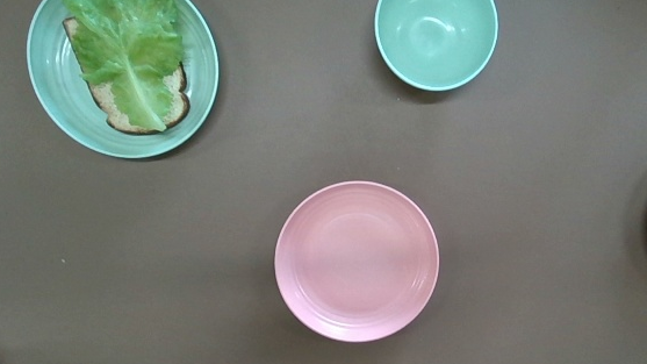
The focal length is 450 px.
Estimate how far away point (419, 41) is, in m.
0.519
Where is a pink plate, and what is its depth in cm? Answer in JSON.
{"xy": [357, 250], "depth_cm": 56.5}
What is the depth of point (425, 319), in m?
0.588
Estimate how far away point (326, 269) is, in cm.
56.5
